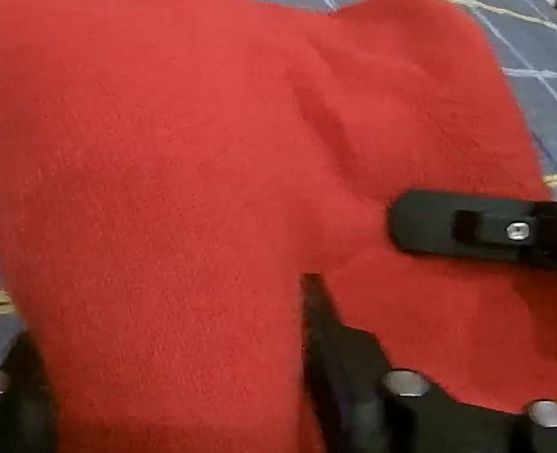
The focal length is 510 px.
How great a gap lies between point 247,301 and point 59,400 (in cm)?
3.7

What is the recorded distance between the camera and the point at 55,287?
82 mm

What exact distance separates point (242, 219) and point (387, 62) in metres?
0.116

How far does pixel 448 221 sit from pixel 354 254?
1.26 inches

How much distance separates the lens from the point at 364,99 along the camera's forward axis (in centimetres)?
16.9

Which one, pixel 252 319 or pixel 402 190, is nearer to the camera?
pixel 252 319

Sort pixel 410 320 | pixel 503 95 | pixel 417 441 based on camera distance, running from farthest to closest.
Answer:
pixel 503 95 → pixel 410 320 → pixel 417 441

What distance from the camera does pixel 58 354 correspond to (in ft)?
0.265

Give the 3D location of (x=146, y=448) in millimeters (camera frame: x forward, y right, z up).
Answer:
(75, -20, -37)

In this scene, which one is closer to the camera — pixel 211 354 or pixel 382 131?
pixel 211 354

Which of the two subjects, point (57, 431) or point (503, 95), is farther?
point (503, 95)

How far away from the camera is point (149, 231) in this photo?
3.34 inches

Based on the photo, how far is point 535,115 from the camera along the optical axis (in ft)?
1.168

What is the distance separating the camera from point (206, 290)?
85mm

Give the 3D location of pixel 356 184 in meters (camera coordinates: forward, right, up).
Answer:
(0.160, 0.025, 0.013)

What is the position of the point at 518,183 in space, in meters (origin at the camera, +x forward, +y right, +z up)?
(0.168, 0.088, 0.012)

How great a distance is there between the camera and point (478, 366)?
151 millimetres

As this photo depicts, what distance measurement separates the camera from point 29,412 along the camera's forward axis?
0.243 feet

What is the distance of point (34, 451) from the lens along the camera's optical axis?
0.070m

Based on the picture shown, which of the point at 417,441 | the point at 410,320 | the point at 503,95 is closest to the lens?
the point at 417,441

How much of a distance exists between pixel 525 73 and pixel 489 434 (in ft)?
1.354

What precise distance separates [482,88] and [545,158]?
0.181 meters
